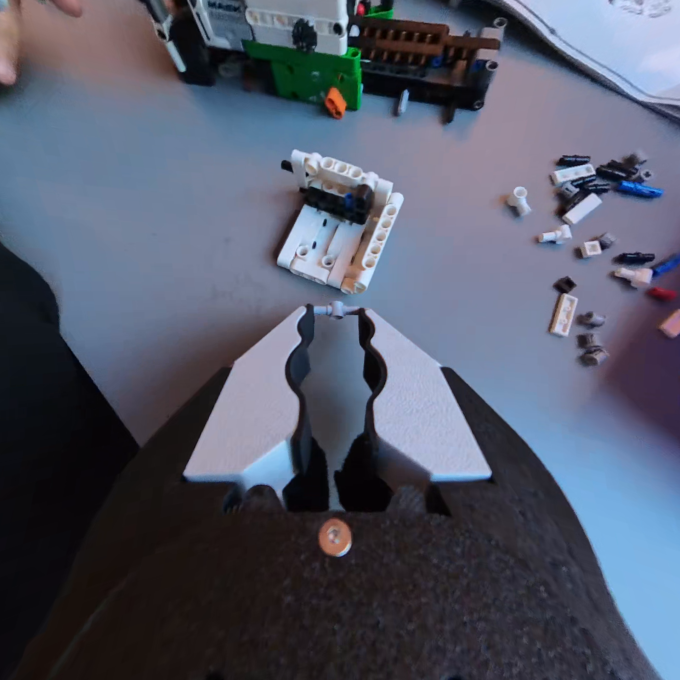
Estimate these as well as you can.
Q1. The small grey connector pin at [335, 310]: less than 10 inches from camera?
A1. yes

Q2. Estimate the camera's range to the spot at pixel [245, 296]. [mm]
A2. 171 millimeters

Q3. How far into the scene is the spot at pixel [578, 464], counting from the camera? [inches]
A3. 6 inches

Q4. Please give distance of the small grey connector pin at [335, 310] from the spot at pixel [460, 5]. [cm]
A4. 25 centimeters

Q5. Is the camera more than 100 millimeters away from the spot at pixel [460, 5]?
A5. yes

